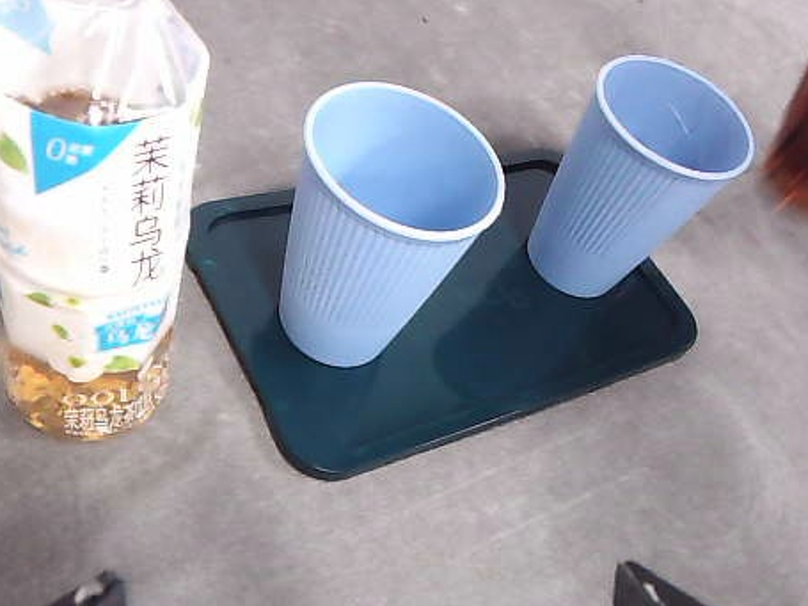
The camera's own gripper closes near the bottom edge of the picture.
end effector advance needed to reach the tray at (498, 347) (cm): 30
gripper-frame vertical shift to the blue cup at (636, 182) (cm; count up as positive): 3
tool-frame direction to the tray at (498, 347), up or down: down
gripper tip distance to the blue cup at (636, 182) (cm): 31
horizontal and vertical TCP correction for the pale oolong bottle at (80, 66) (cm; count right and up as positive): (-7, 8)
